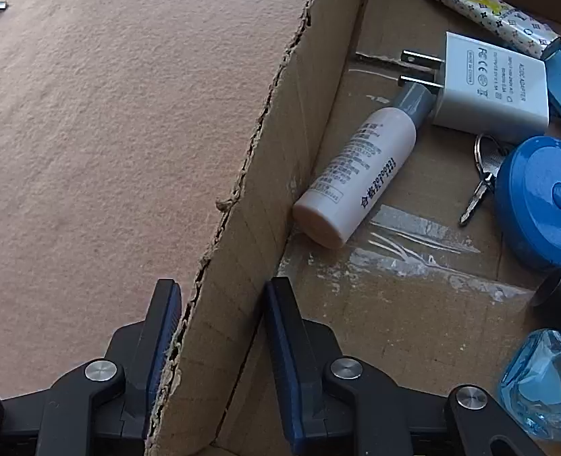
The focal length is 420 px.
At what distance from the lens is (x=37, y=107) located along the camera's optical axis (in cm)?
17.8

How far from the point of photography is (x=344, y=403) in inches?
3.04

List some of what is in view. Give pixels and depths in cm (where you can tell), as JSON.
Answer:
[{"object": "pink tube", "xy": [366, 174], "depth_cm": 12.9}, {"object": "small blue bottle", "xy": [554, 390]}, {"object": "white charger", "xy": [495, 82], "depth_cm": 13.8}, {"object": "round blue case", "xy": [548, 200], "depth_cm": 12.6}]

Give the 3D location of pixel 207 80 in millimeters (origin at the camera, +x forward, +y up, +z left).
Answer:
(177, 66, 32)

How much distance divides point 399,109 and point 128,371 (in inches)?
4.84

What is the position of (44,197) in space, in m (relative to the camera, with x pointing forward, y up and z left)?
(0.157, 0.011, 0.101)

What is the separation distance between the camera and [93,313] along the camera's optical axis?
0.455 feet

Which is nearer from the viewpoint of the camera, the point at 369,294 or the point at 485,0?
the point at 369,294

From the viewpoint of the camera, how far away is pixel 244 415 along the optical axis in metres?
0.121

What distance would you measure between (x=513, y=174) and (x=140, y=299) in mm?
139

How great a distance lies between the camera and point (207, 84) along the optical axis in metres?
0.176

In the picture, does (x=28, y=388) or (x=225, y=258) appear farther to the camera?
(x=28, y=388)

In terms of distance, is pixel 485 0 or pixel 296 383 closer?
pixel 296 383

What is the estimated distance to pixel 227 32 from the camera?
0.619 feet

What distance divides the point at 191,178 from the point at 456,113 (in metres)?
0.106

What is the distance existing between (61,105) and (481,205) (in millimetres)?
193

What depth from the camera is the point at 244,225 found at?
92 mm

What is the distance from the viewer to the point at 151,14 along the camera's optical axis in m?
0.199
